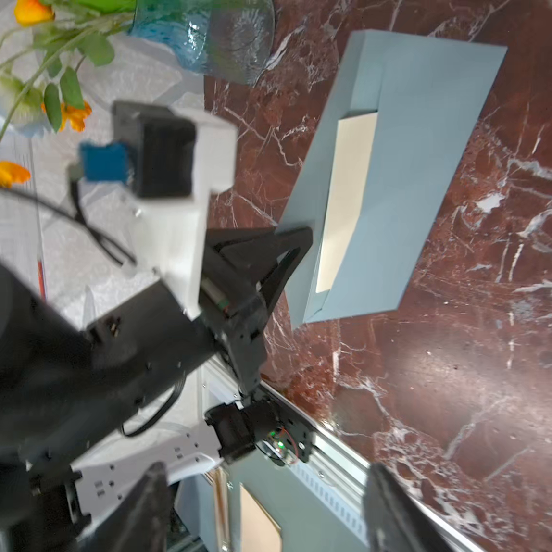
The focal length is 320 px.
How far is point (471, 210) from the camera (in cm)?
31.4
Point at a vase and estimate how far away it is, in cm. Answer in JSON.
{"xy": [219, 34], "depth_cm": 45.9}
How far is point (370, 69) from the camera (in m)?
0.188
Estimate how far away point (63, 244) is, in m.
0.621
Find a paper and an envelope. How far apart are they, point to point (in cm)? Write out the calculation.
Paper: at (357, 129), depth ≈ 19.5 cm
Envelope: at (420, 81), depth ≈ 20.7 cm
Difference in the image plane ≈ 5.6 cm
Depth difference = 20.7 - 19.5 = 1.2 cm
Total distance = sqrt(difference in the image plane^2 + depth difference^2) = sqrt(5.6^2 + 1.2^2) = 5.7 cm
